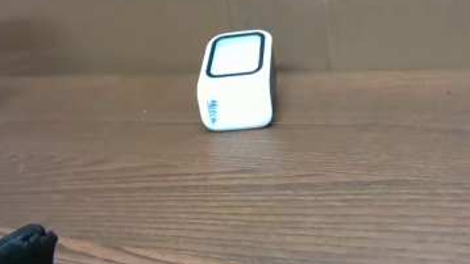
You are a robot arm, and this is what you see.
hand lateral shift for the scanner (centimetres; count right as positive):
-5.2
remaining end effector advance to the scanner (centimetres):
39.4
